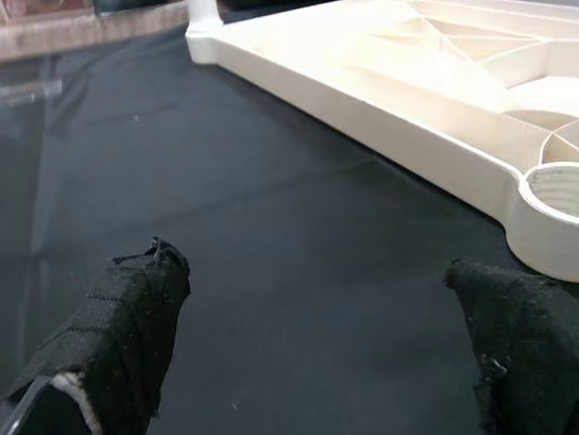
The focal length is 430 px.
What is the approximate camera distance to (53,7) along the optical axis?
2.970 feet

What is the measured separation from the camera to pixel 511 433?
75mm

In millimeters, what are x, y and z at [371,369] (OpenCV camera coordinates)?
(32, 60, 171)

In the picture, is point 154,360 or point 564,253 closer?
point 154,360

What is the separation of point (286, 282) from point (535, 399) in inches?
5.98

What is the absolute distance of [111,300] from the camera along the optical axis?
7.3 centimetres

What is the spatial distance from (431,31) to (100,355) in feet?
1.631

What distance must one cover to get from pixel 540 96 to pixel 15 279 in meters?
0.404

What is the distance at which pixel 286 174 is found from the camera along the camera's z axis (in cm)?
30.3

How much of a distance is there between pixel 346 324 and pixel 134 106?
34.9cm

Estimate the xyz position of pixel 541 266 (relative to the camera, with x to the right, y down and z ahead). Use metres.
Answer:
(0.120, 0.023, 0.204)

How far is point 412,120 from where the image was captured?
0.281 meters

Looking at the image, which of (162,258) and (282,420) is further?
(282,420)

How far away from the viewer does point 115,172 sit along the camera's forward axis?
1.080ft

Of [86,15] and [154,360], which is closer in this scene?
[154,360]

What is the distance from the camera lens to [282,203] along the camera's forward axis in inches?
10.81

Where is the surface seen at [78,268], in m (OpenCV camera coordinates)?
(-0.118, 0.028, 0.241)

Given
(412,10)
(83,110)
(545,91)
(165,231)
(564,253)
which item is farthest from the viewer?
(412,10)

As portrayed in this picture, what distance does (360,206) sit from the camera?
0.263 m

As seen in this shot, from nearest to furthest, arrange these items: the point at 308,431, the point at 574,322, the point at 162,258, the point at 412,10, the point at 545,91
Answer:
the point at 574,322 < the point at 162,258 < the point at 308,431 < the point at 545,91 < the point at 412,10

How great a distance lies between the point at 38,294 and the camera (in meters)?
0.228

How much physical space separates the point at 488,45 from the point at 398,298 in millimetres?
325

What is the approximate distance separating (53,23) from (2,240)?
32.31 inches
